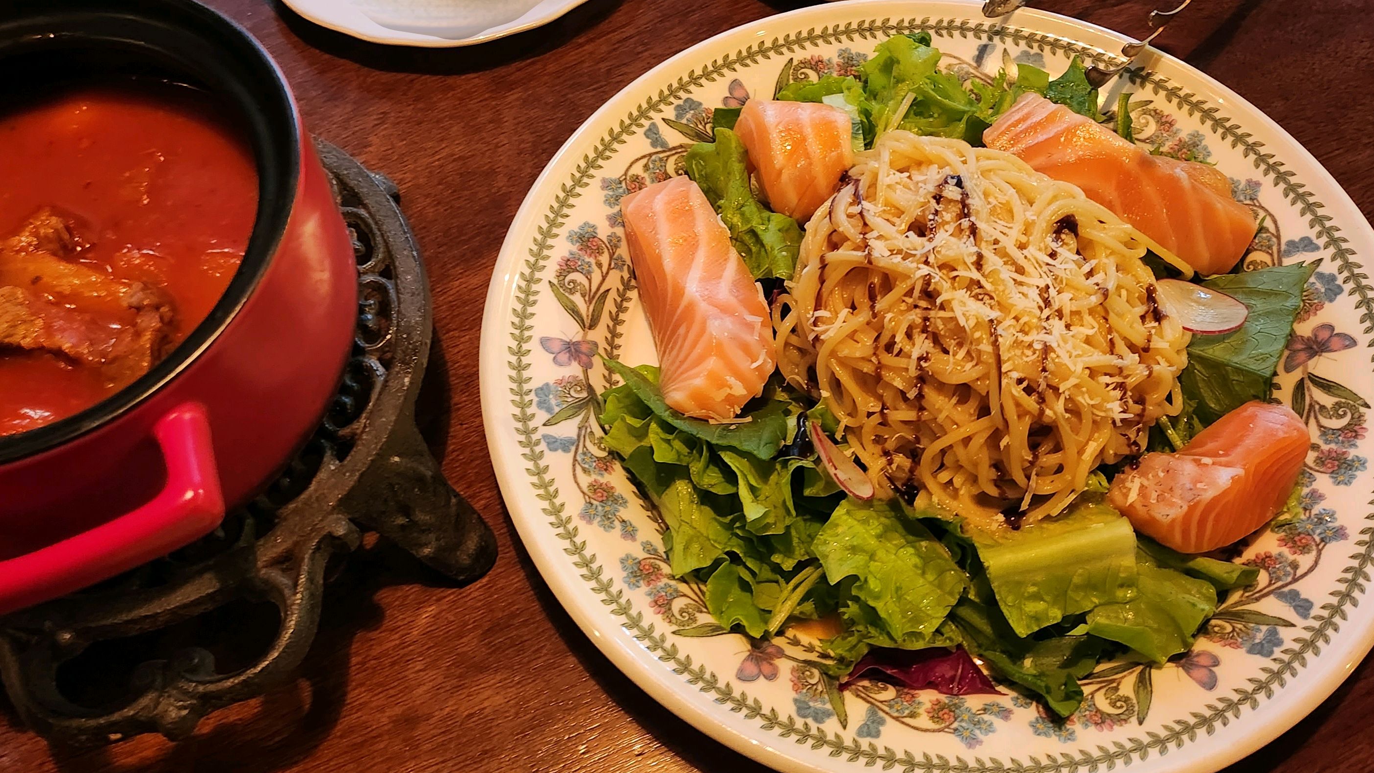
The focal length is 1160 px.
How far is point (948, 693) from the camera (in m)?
0.287
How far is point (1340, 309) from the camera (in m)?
0.316
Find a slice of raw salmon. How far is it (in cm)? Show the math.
Pixel: (1132, 183)
Endpoints: (1003, 115), (1248, 244)
Size in the image = √((1248 − 1003)² + (244 − 115)²) = 277 px
True size ≈ 8.2 cm
Distance = focal length × true size / size in the image = 1160 × 8.2 / 277 = 34.3 cm
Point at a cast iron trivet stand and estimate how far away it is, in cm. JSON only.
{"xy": [241, 550], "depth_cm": 26.3}
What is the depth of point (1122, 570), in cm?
29.6
